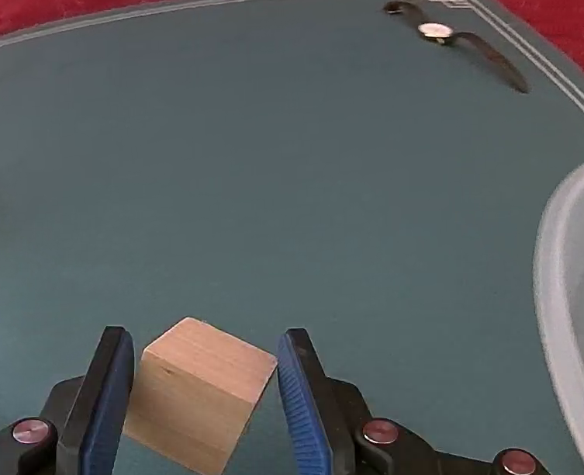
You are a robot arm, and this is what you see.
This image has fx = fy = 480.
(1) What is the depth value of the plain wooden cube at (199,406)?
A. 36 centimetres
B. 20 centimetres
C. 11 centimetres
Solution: C
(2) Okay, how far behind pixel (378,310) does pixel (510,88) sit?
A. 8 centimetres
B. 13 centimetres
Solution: B
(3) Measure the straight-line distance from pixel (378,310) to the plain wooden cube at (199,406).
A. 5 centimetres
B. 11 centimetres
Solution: B
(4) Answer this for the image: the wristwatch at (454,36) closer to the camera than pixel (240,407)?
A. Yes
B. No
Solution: B
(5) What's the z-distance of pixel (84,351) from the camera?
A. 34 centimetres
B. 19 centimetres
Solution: B
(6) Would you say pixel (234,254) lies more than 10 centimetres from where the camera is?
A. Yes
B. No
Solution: A
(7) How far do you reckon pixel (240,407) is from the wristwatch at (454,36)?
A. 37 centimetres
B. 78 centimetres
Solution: A
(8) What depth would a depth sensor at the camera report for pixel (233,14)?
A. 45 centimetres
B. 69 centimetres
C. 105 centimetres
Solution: A
